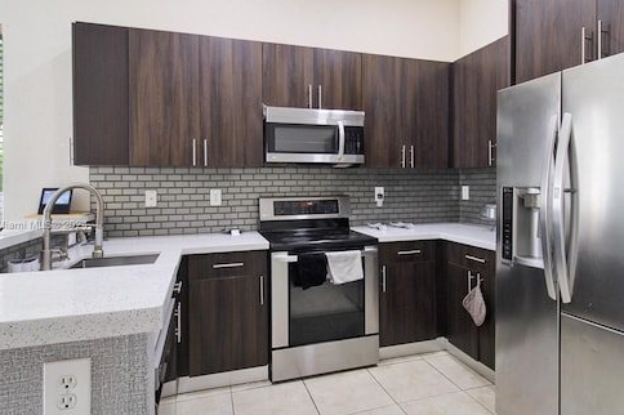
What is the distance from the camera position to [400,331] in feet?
9.92

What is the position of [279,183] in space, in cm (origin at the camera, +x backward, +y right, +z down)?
(-335, -25, -19)

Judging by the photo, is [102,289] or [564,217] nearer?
[102,289]

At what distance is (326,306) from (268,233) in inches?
28.4

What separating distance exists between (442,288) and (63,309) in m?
2.76

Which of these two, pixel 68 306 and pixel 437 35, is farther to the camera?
pixel 437 35

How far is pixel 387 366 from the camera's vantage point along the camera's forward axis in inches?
115

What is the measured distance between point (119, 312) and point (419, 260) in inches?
102

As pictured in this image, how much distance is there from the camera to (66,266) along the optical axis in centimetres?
192

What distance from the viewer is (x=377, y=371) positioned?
284 cm

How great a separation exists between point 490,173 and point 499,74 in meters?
0.87

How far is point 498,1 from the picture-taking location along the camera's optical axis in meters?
3.30

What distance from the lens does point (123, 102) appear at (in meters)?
2.73

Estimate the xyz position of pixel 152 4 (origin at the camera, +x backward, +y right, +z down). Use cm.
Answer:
(-310, -112, -144)

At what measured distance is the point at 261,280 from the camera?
107 inches

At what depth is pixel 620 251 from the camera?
150cm

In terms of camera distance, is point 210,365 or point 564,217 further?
point 210,365

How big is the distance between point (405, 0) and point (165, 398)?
3.58 meters

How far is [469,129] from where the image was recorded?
10.3 feet

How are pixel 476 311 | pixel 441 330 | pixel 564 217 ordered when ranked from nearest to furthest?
1. pixel 564 217
2. pixel 476 311
3. pixel 441 330

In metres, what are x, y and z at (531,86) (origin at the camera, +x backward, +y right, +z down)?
(-1.93, 1.04, -0.57)

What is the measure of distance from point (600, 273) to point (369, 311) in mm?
1612

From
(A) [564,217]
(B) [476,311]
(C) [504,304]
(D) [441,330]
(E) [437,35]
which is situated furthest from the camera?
(E) [437,35]
